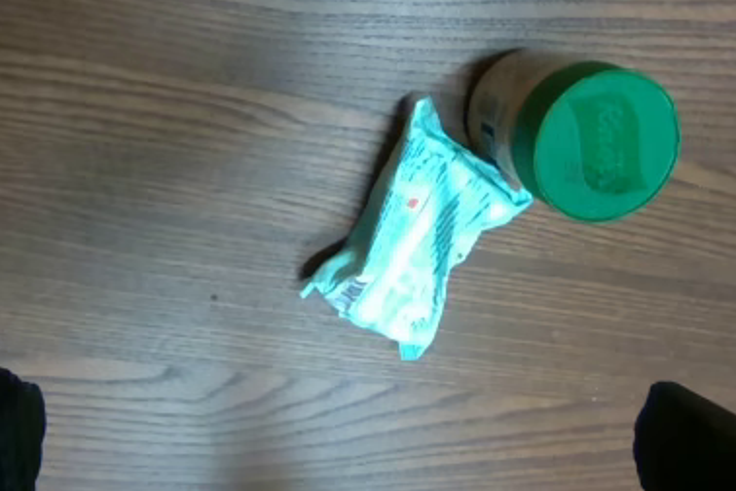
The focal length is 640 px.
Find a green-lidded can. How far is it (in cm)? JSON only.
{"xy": [575, 125], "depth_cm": 25.4}
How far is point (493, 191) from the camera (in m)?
0.307
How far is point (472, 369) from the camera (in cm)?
38.3
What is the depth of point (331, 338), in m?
0.364
